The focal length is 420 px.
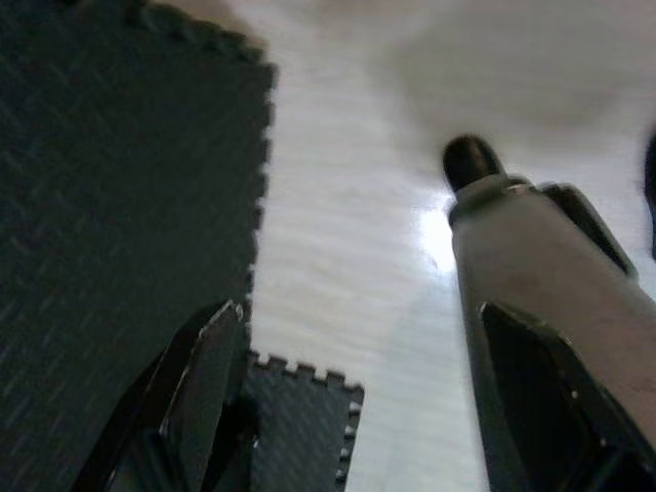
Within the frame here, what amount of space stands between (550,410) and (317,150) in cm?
54.0

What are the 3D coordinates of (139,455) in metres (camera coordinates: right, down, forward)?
(-0.031, 0.034, 0.067)

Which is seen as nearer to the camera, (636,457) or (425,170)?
(636,457)

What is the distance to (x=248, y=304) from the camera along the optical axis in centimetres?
68.8

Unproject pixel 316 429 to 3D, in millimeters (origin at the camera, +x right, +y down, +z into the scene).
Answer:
(-27, 329, 743)

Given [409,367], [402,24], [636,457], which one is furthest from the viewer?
[409,367]

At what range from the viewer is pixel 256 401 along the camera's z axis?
2.428ft

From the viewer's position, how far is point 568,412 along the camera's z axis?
0.241 ft

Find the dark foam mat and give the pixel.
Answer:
(123,155)

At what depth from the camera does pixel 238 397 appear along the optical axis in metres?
0.73

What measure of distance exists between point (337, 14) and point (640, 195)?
44.6cm

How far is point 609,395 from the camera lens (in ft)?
0.25

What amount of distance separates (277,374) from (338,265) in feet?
0.76

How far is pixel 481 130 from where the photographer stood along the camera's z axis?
0.55 meters

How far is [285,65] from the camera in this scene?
55.7cm

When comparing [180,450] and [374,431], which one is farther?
[374,431]

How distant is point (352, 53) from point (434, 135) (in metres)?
0.15

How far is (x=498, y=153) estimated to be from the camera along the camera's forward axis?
0.55 m
